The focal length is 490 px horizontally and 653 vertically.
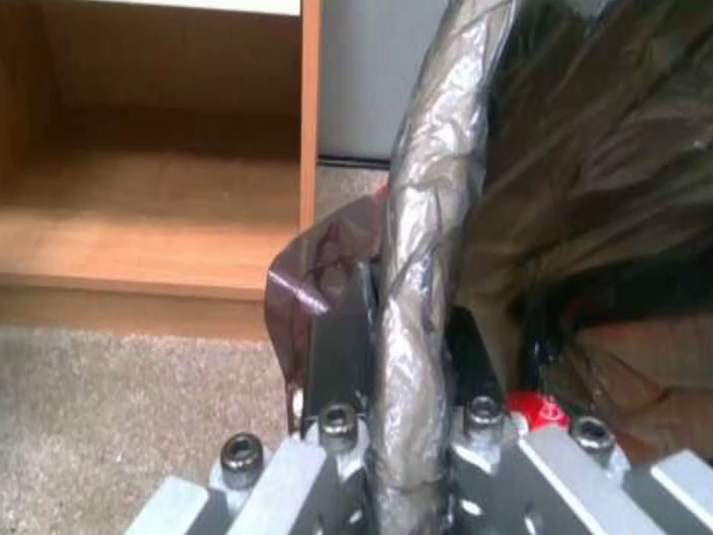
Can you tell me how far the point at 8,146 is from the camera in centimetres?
58.4

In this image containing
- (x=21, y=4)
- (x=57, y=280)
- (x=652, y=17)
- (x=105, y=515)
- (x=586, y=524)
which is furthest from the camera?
(x=21, y=4)

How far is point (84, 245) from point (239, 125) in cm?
25.9

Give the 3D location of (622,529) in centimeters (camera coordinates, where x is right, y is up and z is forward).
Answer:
(3.9, -2.9, 7.4)

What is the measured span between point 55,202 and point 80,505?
27.5 centimetres

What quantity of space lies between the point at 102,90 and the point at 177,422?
1.387 ft

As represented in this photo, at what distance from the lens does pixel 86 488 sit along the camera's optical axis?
0.42 metres

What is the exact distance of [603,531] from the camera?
0.07 m

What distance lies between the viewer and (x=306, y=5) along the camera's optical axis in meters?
0.33

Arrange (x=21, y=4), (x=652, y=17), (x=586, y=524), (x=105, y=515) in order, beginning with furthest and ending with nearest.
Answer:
(x=21, y=4) → (x=105, y=515) → (x=652, y=17) → (x=586, y=524)

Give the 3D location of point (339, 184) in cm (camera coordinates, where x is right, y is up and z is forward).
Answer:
(-2.5, 9.3, 75.3)

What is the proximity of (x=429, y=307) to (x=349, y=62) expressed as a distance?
2.095ft

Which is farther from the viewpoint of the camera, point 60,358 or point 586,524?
point 60,358

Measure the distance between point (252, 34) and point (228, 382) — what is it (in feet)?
1.19

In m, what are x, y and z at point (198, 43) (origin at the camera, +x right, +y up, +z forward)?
(-0.212, 0.226, 0.673)

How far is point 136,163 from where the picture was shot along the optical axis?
62.2 cm

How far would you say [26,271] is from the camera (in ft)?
1.59

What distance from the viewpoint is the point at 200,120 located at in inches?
27.65

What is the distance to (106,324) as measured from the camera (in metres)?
0.52

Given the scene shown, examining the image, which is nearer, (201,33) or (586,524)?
(586,524)

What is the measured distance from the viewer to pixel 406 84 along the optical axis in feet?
2.37

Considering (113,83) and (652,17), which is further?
(113,83)

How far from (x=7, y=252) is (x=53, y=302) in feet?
0.19
